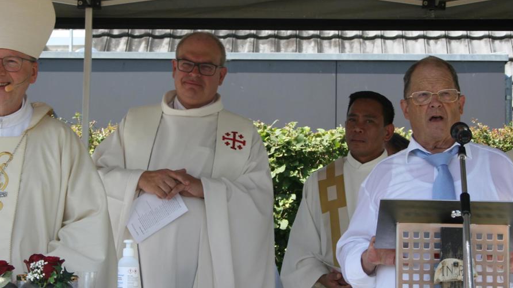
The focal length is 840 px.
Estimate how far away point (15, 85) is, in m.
3.86
